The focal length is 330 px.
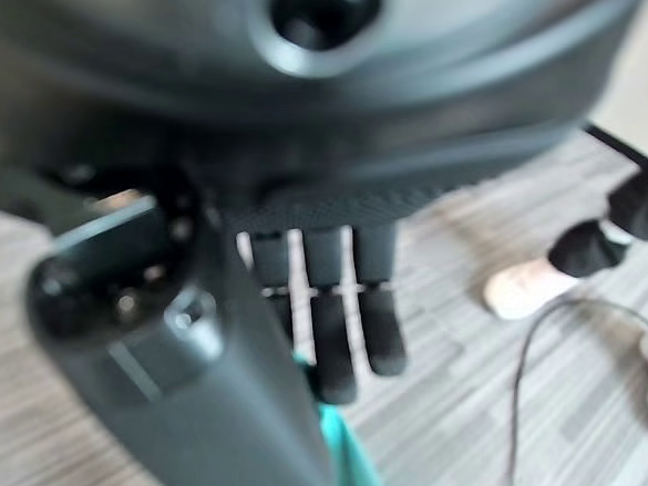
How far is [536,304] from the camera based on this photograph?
0.718m

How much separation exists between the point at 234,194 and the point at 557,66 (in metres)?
0.056

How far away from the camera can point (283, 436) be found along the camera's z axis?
78mm

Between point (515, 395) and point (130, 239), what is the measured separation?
782 millimetres

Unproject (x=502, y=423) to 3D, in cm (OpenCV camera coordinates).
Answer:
(33.0, 33.6, 61.7)

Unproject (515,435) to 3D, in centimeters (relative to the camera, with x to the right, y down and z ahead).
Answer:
(35.2, 35.5, 61.1)

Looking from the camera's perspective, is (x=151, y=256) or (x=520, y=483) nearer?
(x=151, y=256)

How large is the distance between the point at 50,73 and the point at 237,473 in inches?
3.27

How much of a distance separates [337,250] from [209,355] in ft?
0.321

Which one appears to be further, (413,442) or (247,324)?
(413,442)

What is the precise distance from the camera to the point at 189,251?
0.063m

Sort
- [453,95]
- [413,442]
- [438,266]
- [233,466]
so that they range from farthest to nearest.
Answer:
[438,266]
[413,442]
[233,466]
[453,95]

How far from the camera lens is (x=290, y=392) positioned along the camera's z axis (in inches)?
3.25

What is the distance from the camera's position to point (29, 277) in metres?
0.061

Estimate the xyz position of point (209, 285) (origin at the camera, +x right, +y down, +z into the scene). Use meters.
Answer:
(-0.021, 0.008, 0.062)

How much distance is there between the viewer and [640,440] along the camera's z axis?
2.190 feet

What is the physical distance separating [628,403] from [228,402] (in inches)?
38.65

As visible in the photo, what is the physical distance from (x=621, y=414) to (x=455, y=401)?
390mm

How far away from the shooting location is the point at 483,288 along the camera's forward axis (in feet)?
2.549

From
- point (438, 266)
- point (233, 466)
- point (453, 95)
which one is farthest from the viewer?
point (438, 266)

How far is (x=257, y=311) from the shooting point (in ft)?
0.250

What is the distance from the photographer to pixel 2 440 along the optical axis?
475 mm
